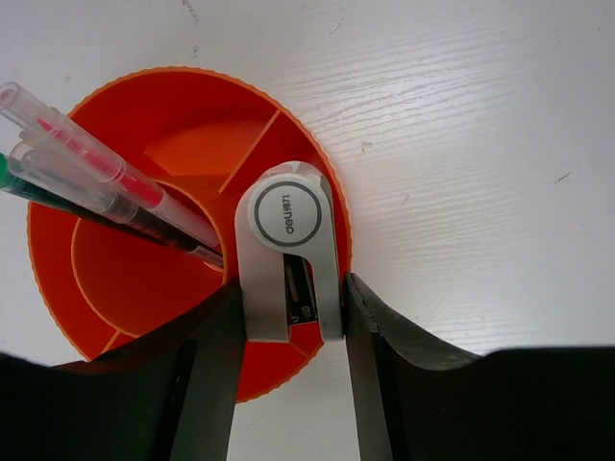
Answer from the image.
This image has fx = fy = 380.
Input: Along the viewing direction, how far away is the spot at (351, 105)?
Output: The spot at (351, 105) sits about 23.4 cm away.
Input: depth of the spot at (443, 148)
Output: Roughly 22.9 cm from the viewpoint.
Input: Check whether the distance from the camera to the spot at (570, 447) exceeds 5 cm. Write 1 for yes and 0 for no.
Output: 0
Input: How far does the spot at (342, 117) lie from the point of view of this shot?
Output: Around 23.6 cm.
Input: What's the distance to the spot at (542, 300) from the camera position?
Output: About 23.4 cm.
